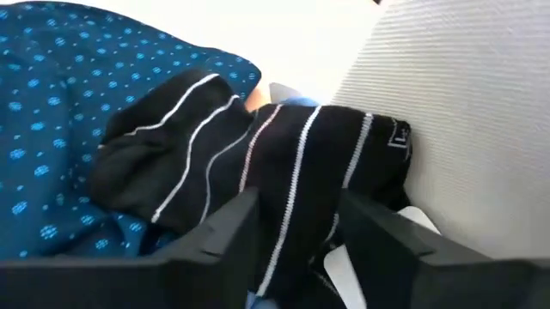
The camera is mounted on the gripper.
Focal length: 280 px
Q1. How much is the distance from the spot at <336, 220> to the spot at <212, 274>?
A) 151 mm
B) 302 mm
C) 76 mm
D) 602 mm
A1. C

Q2. Depth of the spot at <253, 45> from the viewer?
A) 501 mm
B) 237 mm
A2. B

Q3. Checking: how far is the spot at <212, 274> from my camera right now?
A) 27 mm
B) 85 mm
C) 16 mm
D) 48 mm
A3. D

Q4. How far back from the lens is the spot at <336, 220>?
A) 115 mm
B) 175 mm
A4. A

Q5. Please report the distance between the lens and the spot at <64, 78>.
A) 90 mm
B) 168 mm
A5. B

Q6. Please compute the straight-line distance between the spot at <109, 162> and the spot at <64, 78>.
A) 161 mm
B) 77 mm
C) 691 mm
D) 333 mm
A6. B

Q7. How much distance separates the camera from the spot at <108, 216>?
A) 125 mm
B) 73 mm
C) 43 mm
A7. A

